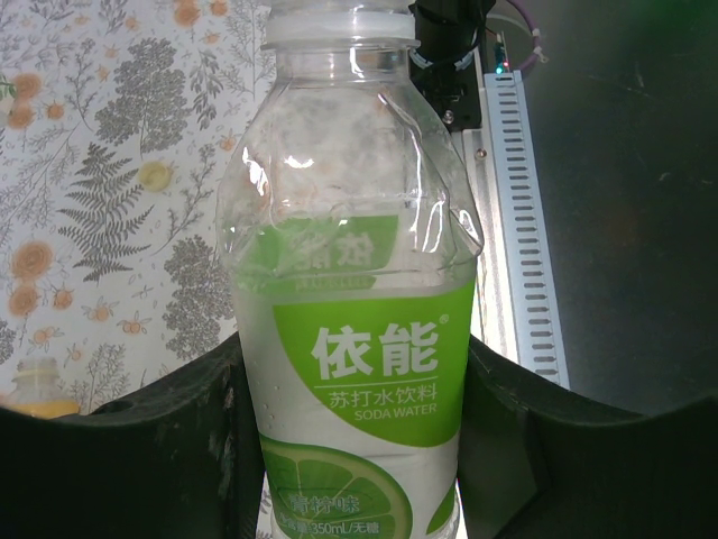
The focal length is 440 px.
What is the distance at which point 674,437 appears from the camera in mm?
39

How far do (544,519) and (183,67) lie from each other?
55.3cm

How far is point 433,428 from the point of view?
99 mm

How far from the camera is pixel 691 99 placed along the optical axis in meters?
0.452

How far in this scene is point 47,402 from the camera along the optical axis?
0.351 m

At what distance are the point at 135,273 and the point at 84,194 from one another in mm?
110

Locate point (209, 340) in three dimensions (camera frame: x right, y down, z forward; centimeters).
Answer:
(-13.3, 6.4, 40.1)

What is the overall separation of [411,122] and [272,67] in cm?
45.8

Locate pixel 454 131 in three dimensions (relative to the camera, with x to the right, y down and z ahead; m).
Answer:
(0.104, -0.143, 0.454)

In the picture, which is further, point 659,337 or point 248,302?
point 659,337

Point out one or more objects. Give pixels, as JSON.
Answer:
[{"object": "clear bottle", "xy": [356, 213]}]

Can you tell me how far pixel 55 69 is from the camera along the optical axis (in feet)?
1.655

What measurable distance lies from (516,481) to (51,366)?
1.353 ft

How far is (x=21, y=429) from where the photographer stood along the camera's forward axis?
41mm

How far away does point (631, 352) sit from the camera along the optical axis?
380 mm

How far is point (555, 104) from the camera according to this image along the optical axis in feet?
1.505

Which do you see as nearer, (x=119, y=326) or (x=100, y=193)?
(x=119, y=326)

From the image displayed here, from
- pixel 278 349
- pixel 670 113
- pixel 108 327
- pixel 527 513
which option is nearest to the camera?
pixel 527 513
